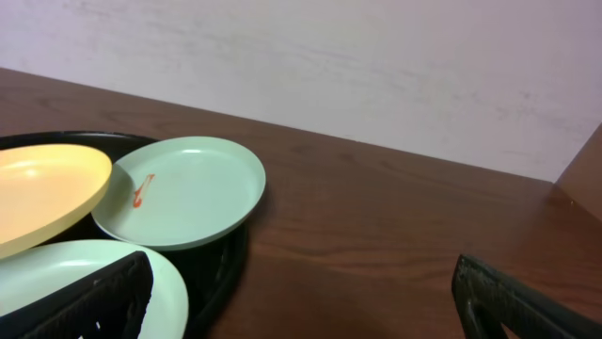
Seen from the wrist camera, the yellow plate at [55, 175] is offset from the fingertips by 10.7 inches left.
The camera's distance to the yellow plate comes out to 13.2 inches.
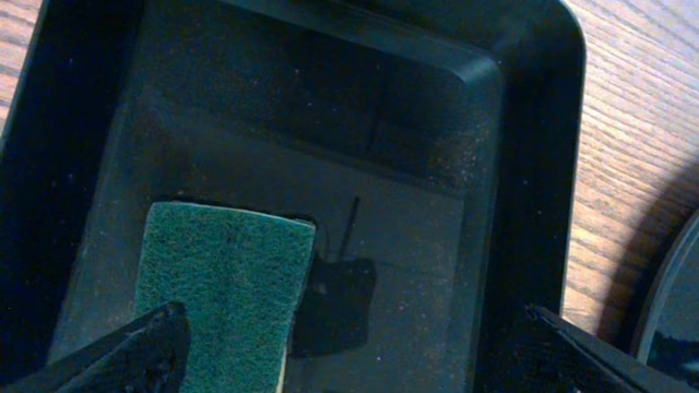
Seen from the wrist camera, the green sponge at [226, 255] is offset from the fingertips by 1.7 inches left.
The camera's distance to the green sponge comes out to 4.8 inches.
